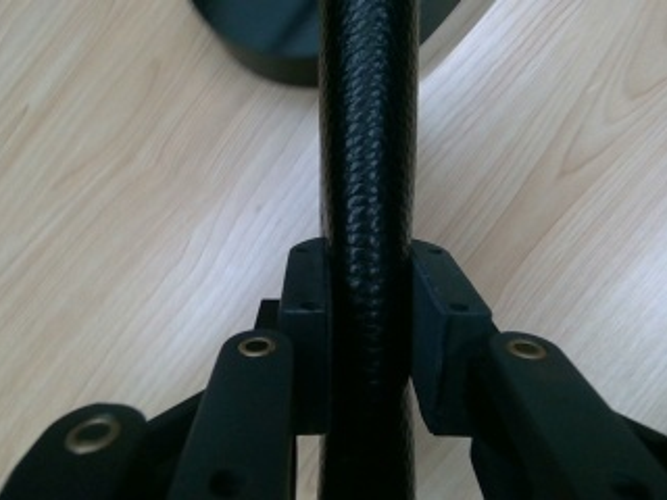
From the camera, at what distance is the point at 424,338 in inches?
3.43

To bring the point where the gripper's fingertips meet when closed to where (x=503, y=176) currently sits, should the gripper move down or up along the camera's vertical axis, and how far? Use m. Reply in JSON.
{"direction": "up", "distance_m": 0.042}

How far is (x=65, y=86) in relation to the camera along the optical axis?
27.9cm

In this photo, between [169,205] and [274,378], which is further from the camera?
[169,205]

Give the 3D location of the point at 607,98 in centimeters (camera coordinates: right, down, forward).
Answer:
(12.7, -7.0, 21.1)

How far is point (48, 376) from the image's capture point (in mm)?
247

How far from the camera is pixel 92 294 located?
0.819ft

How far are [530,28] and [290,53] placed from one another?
0.12 m

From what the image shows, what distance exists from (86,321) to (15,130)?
0.455 ft

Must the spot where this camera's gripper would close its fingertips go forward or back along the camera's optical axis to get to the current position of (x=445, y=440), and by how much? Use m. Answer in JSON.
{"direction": "forward", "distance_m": 0.087}

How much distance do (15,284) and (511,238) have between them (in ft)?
0.91

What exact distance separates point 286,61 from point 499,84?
0.10m

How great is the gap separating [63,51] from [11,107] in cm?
5.0

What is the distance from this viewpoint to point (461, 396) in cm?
8.0

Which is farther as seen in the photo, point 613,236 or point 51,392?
point 51,392

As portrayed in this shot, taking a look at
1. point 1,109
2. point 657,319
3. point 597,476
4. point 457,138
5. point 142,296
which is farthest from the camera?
point 1,109

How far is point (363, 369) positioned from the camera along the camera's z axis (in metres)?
0.09

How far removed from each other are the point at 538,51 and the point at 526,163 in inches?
2.27

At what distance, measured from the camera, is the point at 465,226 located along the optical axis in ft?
0.70

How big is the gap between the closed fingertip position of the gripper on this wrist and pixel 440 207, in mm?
117

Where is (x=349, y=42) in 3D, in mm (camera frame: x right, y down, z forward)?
(3, -43, 93)

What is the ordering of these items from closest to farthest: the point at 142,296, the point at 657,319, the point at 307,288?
the point at 307,288 → the point at 657,319 → the point at 142,296

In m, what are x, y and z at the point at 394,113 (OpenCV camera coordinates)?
(0.013, -0.028, 0.094)

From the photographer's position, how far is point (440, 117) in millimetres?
226

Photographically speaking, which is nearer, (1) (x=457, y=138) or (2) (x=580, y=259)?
(2) (x=580, y=259)

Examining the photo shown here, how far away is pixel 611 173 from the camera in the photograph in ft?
0.67

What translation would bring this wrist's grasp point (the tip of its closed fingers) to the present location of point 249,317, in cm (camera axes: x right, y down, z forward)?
(-4.9, 2.7, 11.5)
